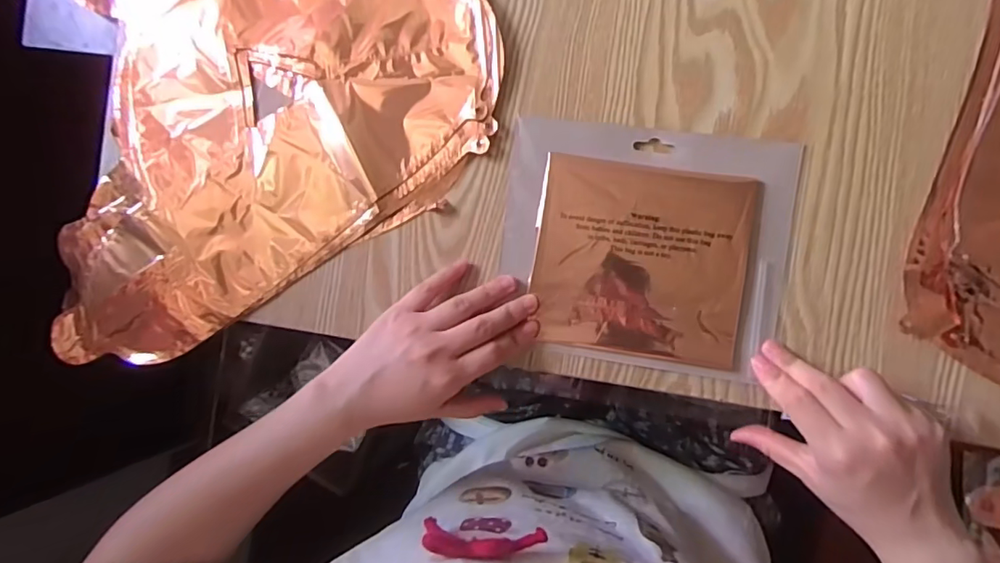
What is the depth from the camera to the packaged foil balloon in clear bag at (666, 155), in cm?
38.2
